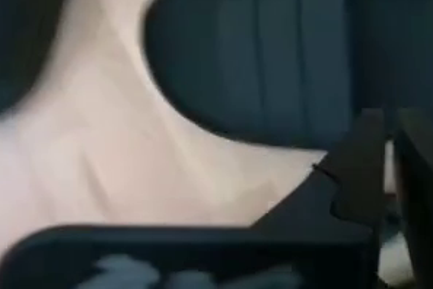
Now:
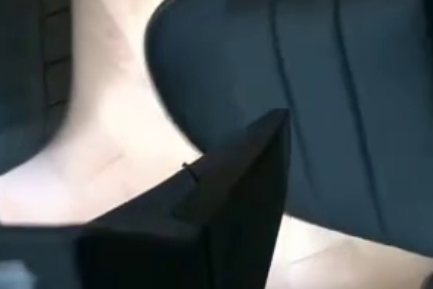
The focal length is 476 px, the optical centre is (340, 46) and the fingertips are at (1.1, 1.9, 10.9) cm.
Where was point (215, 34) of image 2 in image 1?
[204, 10]
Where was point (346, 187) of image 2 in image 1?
[287, 119]
